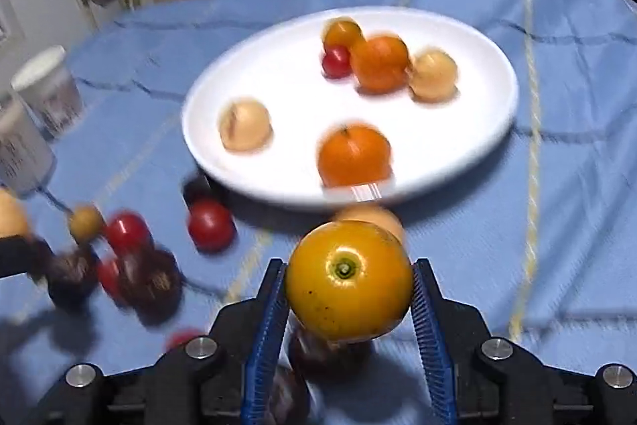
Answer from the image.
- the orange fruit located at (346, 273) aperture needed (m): 0.034
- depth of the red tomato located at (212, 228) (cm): 23.5
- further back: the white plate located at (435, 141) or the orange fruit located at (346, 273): white plate
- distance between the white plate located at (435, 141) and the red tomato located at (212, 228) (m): 0.160
